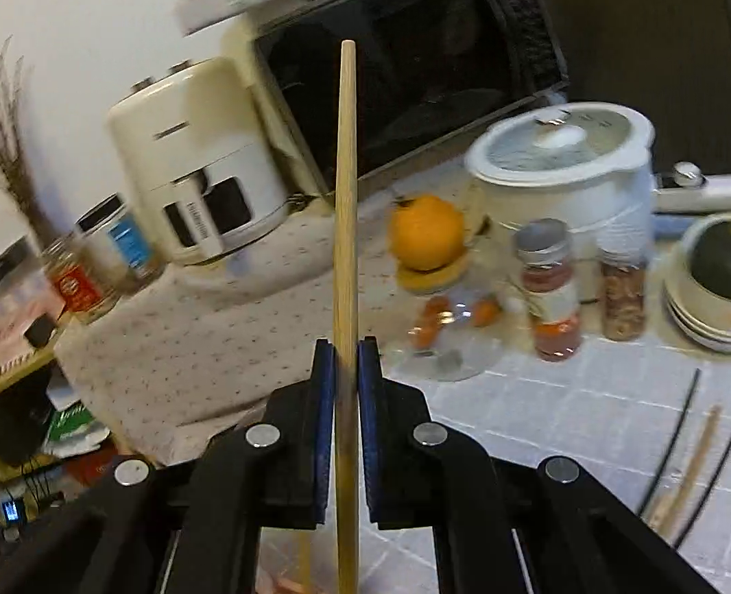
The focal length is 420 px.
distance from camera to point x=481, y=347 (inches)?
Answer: 19.3 in
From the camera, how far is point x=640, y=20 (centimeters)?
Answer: 50.0 cm
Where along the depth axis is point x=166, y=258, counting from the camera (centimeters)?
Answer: 65.9 cm
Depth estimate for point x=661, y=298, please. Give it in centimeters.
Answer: 41.1 cm
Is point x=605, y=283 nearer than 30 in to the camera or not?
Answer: yes
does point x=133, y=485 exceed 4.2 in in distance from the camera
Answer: no
